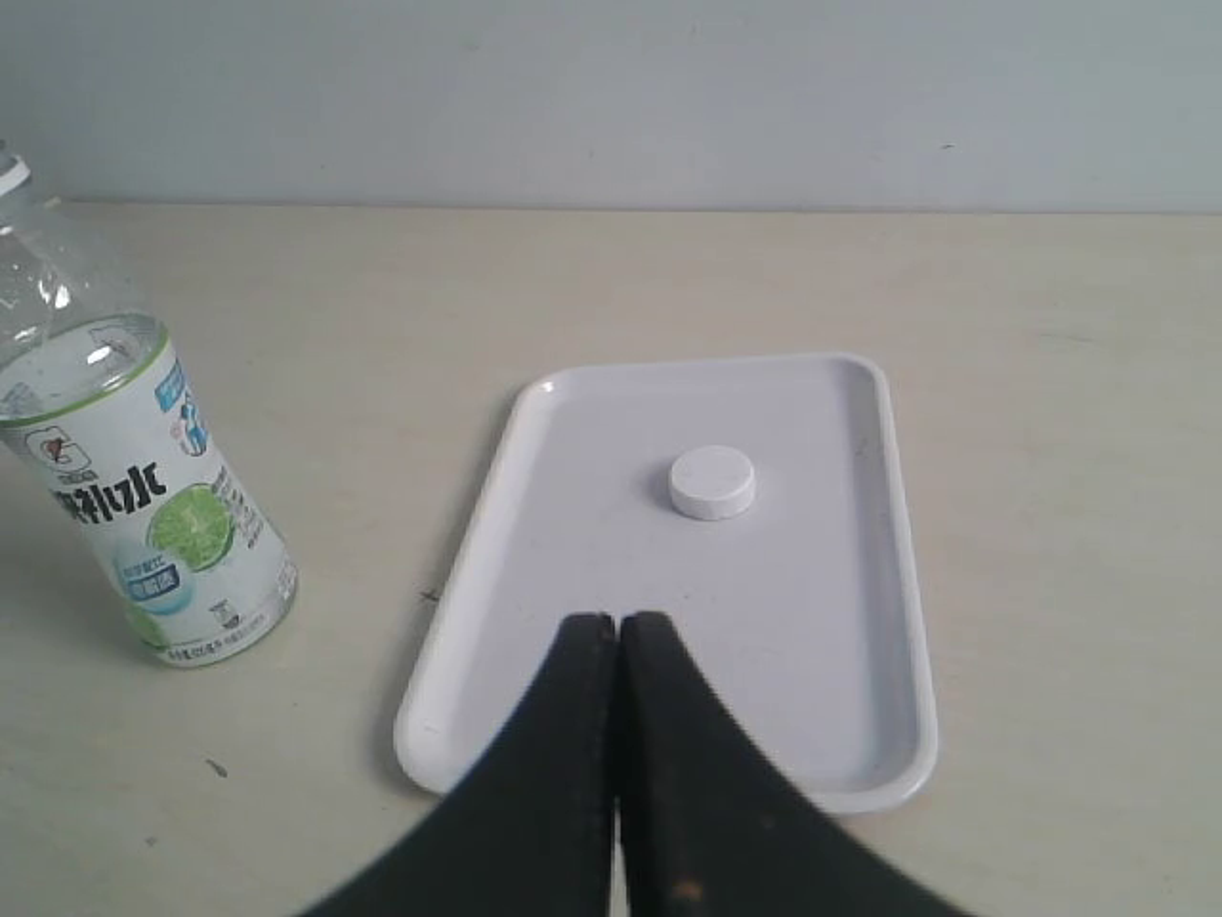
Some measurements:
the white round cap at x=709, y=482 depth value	17 inches.
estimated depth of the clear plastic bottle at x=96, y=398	13 inches.
